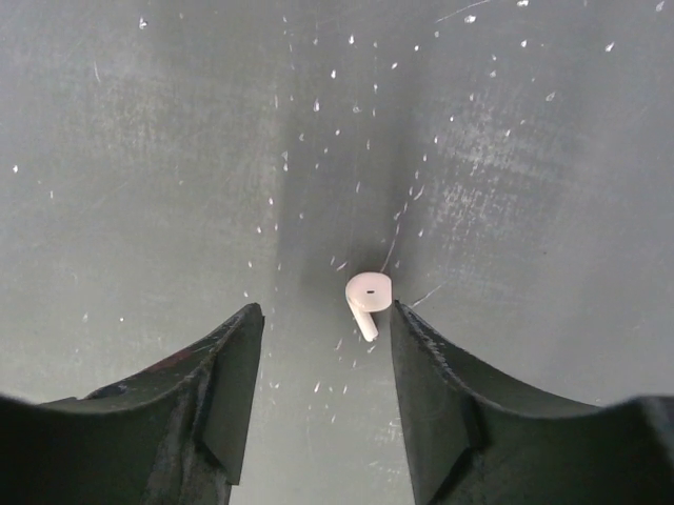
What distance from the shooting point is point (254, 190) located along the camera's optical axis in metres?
0.155

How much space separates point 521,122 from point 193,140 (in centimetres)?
11.5

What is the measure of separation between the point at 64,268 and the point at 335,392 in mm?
131

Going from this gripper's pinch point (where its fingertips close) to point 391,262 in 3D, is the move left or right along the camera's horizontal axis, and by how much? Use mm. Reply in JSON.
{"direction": "right", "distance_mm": 25}

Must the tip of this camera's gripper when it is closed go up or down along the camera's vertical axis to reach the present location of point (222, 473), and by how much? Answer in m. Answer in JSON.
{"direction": "down", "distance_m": 0.031}

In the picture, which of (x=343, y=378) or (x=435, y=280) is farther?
(x=343, y=378)

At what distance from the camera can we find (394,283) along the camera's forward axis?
6.52 inches

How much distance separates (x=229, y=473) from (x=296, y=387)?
90mm

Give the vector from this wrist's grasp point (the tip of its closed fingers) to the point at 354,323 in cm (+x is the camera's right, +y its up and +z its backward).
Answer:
(1.1, -0.8, -2.5)

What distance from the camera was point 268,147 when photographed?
14.9 cm

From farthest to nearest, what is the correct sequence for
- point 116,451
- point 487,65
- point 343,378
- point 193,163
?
point 343,378, point 193,163, point 487,65, point 116,451

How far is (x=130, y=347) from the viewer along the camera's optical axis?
19.0 centimetres

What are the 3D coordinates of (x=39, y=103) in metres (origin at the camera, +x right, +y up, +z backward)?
(-0.109, 0.056, -0.149)

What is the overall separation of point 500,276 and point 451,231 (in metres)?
0.027

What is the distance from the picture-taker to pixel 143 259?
0.171 meters

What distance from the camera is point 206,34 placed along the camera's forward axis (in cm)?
13.6

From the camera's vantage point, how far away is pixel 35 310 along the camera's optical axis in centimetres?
18.6

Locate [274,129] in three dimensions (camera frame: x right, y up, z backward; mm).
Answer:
(-22, 45, -146)

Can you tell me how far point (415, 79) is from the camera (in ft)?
0.446

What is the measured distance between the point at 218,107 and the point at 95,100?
0.046 metres

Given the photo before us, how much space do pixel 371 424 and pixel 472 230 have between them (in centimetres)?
10.4

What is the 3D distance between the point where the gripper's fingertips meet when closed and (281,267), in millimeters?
30

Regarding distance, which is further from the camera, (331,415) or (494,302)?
(331,415)

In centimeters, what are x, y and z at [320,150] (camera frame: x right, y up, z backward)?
(-0.6, 3.7, -14.7)

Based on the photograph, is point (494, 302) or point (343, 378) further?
point (343, 378)

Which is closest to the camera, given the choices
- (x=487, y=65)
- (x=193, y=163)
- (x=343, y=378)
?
(x=487, y=65)

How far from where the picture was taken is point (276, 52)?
0.136 meters
